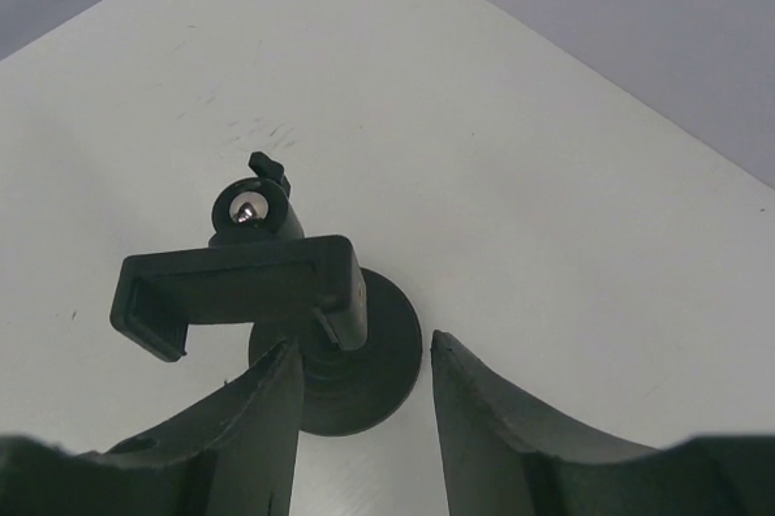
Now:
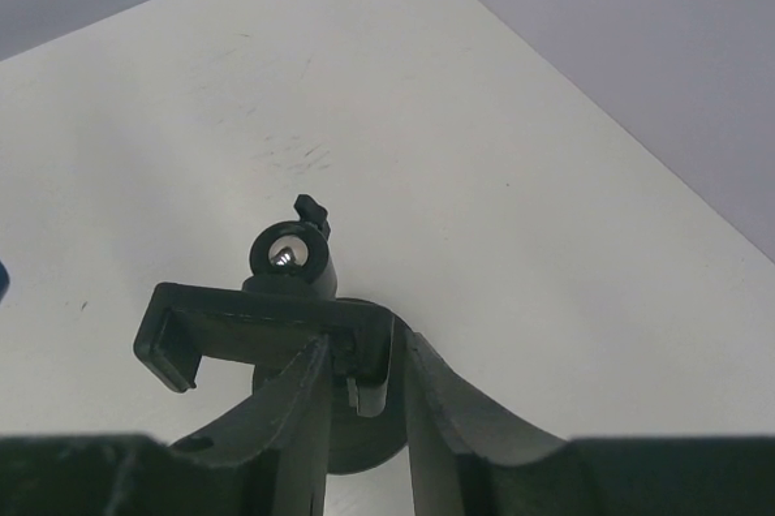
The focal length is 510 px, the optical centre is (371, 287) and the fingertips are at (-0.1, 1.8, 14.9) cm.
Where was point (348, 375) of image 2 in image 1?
[312, 306]
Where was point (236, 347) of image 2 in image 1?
[212, 306]
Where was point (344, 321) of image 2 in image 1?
[304, 255]
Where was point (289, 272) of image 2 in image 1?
[252, 226]
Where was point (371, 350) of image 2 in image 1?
[333, 278]
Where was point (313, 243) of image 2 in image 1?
[272, 196]
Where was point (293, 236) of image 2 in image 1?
[252, 192]
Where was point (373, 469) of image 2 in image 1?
[374, 427]
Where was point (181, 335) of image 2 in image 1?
[156, 303]
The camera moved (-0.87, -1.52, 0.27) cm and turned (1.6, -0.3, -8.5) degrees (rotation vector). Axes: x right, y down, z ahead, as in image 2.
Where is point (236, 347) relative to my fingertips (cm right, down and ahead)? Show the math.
Match in image 1: (212, 306)
Lens distortion: small
Corrected for the turn = (212, 306) rotated by (-1.6, 0.3, 8.5) degrees = (213, 297)
Parallax in y = 297 - 347 = -50 px
Pixels from centre = 297 - 287 = 10 px
Depth = (focal length * move down - pixels from centre * move ahead) / parallax = (510 * (-1.52) - 10 * 0.27) / (-50) = (-775.2 - 2.7) / (-50) = -777.9 / (-50) = 15.6 cm
Right of the camera = (x - centre x) * depth / focal length = (236 - 371) * 15.6 / 510 = -4.1 cm
Down from the camera = (y - centre y) * depth / focal length = (347 - 287) * 15.6 / 510 = 1.8 cm
From the fingertips = (right, down, depth) - fingertips = (-4.1, 1.8, 15.6) - (-0.1, 1.8, 14.9) = (-4.0, 0.0, 0.7) cm
Between the fingers? maybe
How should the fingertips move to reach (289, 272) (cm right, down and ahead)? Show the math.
Match in image 1: (252, 226)
Lens distortion: small
Corrected for the turn = (252, 226) rotated by (-1.6, 0.3, 8.5) degrees = (264, 224)
Parallax in y = 224 - 272 = -48 px
Pixels from centre = 224 - 287 = -63 px
Depth = (focal length * move down - pixels from centre * move ahead) / parallax = (510 * (-1.52) - (-63) * 0.27) / (-48) = (-775.2 - (-17.01)) / (-48) = -758.19 / (-48) = 15.8 cm
Right of the camera = (x - centre x) * depth / focal length = (289 - 371) * 15.8 / 510 = -2.5 cm
Down from the camera = (y - centre y) * depth / focal length = (272 - 287) * 15.8 / 510 = -0.5 cm
From the fingertips = (right, down, depth) - fingertips = (-2.5, -0.5, 15.8) - (-0.1, 1.8, 14.9) = (-2.4, -2.3, 0.9) cm
Between the fingers? no
